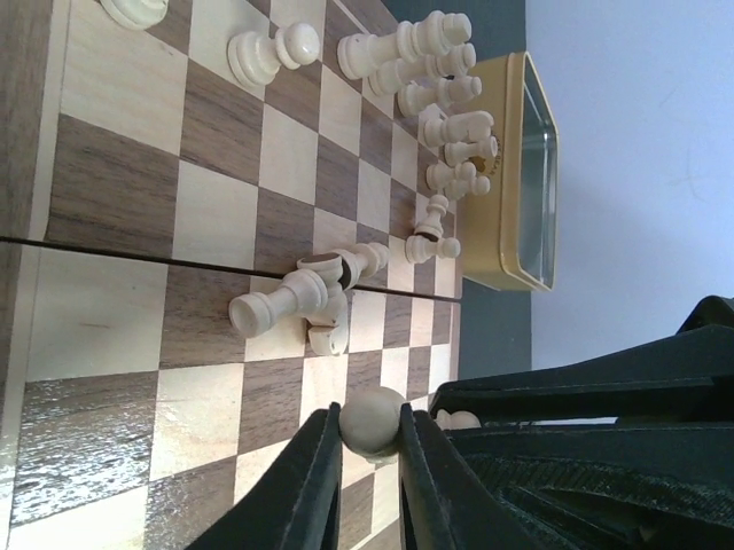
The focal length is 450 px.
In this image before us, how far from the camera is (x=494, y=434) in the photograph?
99mm

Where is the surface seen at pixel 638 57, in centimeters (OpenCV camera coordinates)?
(36.7, -30.1, 60.7)

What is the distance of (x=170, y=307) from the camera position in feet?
0.40

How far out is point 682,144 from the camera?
1.939 feet

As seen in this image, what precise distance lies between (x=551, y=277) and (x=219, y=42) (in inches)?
17.06

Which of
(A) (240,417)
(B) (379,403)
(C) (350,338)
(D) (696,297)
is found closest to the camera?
(B) (379,403)

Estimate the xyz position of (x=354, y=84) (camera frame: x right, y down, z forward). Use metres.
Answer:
(-0.006, -0.088, 0.202)

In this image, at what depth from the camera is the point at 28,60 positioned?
3.66 inches

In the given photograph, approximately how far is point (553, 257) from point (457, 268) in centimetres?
22.8

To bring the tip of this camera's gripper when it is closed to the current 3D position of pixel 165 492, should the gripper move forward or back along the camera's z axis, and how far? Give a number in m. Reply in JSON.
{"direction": "forward", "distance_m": 0.026}

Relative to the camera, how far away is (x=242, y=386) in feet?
0.48

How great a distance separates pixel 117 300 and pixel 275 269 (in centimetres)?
5.7

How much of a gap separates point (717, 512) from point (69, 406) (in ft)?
0.44

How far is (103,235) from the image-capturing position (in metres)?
0.11

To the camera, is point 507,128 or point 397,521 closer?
point 397,521

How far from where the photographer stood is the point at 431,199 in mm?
257

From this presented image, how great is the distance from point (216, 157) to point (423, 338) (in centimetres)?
16.9

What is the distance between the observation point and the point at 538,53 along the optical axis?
0.67 metres

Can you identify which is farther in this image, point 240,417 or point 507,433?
point 240,417

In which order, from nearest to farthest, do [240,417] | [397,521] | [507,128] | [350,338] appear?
[240,417] < [350,338] < [397,521] < [507,128]

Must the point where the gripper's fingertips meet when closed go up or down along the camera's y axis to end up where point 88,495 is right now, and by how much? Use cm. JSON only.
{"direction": "down", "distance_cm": 1.8}

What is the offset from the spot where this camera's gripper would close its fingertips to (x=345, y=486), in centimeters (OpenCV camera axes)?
(-1.1, 5.9, 10.2)

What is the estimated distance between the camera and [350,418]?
82mm

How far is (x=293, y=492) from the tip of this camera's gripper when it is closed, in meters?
0.04

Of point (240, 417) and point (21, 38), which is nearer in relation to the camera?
point (21, 38)

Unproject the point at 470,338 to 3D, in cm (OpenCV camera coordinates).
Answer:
(9.5, 5.7, 42.1)

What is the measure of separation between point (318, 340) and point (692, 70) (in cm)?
67.1
